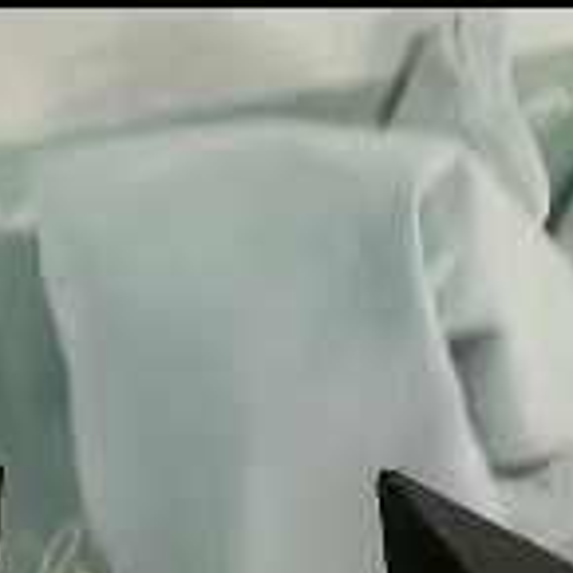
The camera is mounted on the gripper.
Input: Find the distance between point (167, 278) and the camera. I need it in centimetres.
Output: Looks like 29.3 cm.
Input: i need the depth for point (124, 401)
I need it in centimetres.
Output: It's about 29.2 cm away.
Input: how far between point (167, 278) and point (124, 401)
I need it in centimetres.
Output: Approximately 4.1 cm.
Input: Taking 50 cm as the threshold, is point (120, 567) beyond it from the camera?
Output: nope
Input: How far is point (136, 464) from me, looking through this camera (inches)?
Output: About 11.7 in from the camera.
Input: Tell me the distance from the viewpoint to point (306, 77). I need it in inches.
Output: Roughly 12.7 in from the viewpoint.
